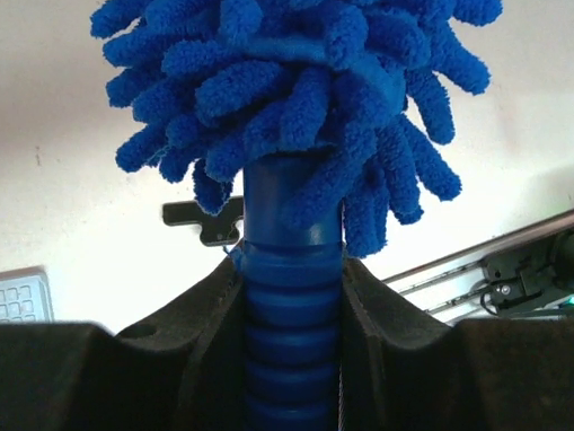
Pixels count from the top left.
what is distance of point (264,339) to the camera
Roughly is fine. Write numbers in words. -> one hundred three millimetres
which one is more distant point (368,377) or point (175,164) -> point (175,164)
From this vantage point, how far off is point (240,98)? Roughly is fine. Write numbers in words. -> eighty-nine millimetres
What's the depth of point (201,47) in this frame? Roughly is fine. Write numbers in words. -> ninety-one millimetres
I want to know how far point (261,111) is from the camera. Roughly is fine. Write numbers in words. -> ninety-three millimetres
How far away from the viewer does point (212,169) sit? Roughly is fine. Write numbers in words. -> ninety-four millimetres
